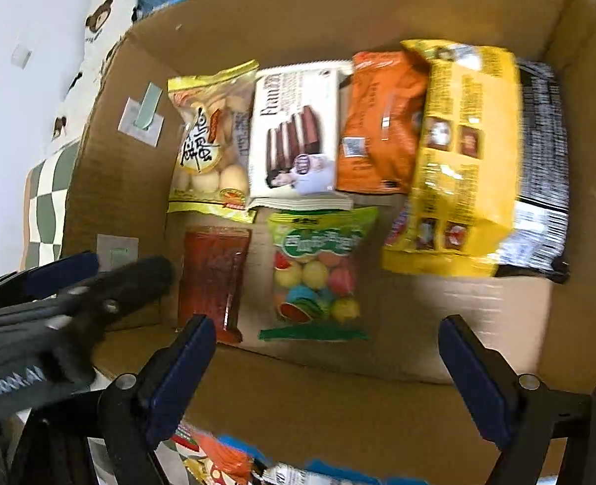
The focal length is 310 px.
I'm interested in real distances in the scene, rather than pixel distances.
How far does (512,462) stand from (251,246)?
0.199 m

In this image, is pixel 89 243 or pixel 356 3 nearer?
pixel 356 3

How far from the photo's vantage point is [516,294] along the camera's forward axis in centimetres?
15.1

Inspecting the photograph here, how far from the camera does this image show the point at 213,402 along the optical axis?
0.132 metres

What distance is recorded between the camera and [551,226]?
0.401 feet

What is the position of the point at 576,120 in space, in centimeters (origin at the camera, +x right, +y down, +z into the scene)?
(15.9, -7.0, 11.0)

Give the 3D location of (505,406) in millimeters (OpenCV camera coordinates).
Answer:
(52, 43, 57)

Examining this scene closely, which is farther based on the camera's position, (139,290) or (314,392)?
(314,392)

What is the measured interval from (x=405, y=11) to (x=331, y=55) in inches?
2.78

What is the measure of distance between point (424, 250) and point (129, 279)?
0.132 meters

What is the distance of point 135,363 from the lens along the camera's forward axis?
15.8 centimetres

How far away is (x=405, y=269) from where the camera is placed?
149 mm

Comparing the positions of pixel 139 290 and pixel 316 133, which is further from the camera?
pixel 316 133

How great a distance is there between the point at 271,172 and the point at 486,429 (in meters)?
0.176

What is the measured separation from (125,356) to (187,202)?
4.82 inches

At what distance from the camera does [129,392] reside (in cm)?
6.8

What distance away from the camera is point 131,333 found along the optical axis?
0.689 feet

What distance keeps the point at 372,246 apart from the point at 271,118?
0.352 feet

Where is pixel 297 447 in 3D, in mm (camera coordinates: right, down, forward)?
(-2, 80, 101)

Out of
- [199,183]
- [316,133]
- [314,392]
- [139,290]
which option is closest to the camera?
[139,290]

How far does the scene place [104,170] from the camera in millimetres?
192

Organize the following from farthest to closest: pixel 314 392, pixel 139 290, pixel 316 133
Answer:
pixel 316 133
pixel 314 392
pixel 139 290

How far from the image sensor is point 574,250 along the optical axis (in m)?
0.120
